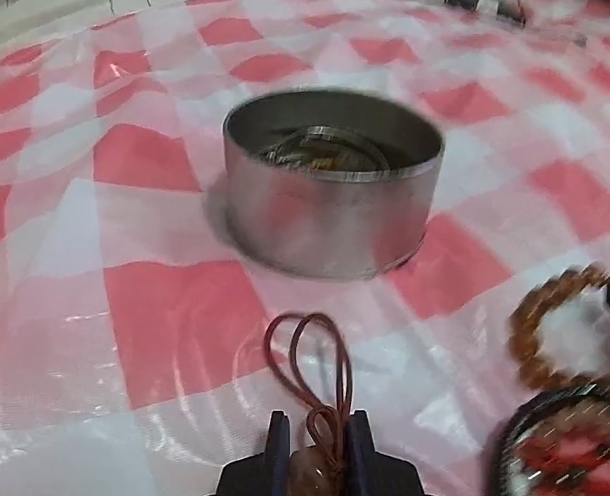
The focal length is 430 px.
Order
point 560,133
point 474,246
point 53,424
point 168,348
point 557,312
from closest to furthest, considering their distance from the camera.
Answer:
point 53,424 < point 168,348 < point 557,312 < point 474,246 < point 560,133

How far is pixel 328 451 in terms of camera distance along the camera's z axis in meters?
0.113

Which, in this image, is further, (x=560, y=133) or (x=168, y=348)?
(x=560, y=133)

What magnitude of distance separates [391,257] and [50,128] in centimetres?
25.6

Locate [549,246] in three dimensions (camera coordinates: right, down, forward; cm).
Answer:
(11.9, -0.4, 18.9)

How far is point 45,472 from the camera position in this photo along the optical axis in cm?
9.7

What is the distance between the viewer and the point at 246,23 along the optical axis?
40.7cm

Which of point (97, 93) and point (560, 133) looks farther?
point (97, 93)

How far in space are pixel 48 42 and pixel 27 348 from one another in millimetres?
412

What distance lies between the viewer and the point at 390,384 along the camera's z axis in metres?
0.142

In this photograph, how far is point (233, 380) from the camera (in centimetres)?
13.3

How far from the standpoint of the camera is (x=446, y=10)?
0.502m

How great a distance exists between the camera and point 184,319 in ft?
0.479

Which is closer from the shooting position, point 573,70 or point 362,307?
point 362,307

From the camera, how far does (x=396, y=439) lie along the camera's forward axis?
0.414 ft

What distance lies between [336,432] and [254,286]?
6.9 centimetres

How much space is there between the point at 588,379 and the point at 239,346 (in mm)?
136

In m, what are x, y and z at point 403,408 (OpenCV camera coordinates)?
(0.033, 0.053, 0.135)

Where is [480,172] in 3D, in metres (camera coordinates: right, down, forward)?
(0.100, -0.046, 0.232)

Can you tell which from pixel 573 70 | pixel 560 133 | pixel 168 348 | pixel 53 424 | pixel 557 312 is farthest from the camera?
pixel 573 70

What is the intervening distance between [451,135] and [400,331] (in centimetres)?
15.5

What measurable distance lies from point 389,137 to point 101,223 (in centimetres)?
14.6

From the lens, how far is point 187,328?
0.144 m
